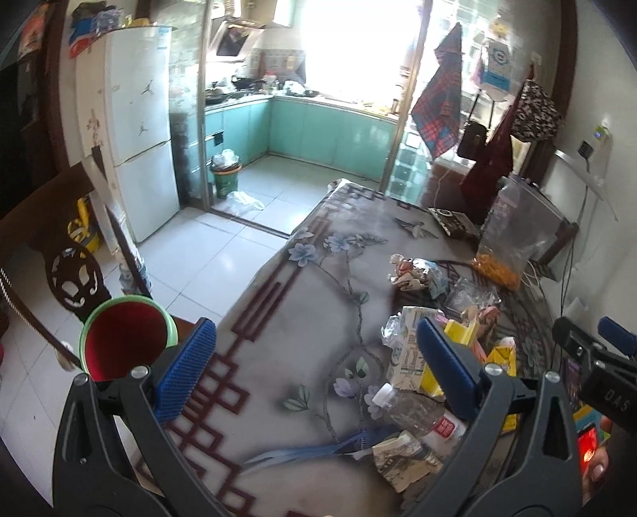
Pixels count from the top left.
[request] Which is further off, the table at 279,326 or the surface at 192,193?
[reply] The surface at 192,193 is further away.
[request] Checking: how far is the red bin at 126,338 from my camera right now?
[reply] Approximately 0.41 m.
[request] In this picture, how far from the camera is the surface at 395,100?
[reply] I'd say 2.34 m.
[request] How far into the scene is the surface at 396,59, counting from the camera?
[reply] Maybe 2.10 m.
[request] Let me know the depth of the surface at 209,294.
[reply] Roughly 1.22 m from the viewpoint.
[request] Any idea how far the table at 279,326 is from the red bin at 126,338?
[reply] Estimated: 0.40 m.
